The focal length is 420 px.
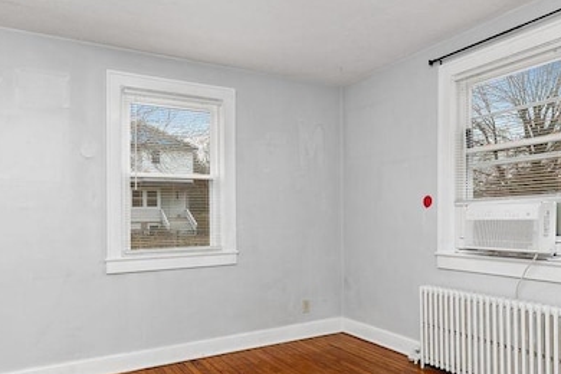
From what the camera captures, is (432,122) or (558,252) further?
(432,122)

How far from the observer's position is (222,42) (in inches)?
137

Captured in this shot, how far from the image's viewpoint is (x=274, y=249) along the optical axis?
421cm

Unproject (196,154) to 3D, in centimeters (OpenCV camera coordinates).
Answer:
(-79, -29, 388)

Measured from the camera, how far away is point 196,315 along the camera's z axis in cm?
371

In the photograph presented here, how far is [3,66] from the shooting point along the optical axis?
304 centimetres

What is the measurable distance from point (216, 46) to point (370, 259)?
2.49 meters

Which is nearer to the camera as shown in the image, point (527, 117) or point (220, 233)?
point (527, 117)

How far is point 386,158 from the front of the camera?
4163mm

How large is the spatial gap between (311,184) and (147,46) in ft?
6.83

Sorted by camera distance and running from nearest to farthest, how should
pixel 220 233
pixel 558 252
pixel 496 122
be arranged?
1. pixel 558 252
2. pixel 496 122
3. pixel 220 233

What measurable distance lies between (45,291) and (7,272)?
29cm

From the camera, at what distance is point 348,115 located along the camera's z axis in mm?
4670

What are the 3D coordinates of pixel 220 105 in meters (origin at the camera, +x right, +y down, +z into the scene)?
(-0.57, -0.75, 4.01)

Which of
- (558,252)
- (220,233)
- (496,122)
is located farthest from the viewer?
(220,233)

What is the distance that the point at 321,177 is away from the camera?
4.58m

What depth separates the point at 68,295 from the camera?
3149mm

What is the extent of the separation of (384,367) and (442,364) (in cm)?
45

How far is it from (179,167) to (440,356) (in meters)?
2.71

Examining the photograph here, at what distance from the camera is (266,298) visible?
4115mm

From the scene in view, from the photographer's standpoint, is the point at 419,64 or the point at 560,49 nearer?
the point at 560,49

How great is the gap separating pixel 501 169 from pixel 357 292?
1881mm

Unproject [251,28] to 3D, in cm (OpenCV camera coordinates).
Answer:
(-23, -118, 324)
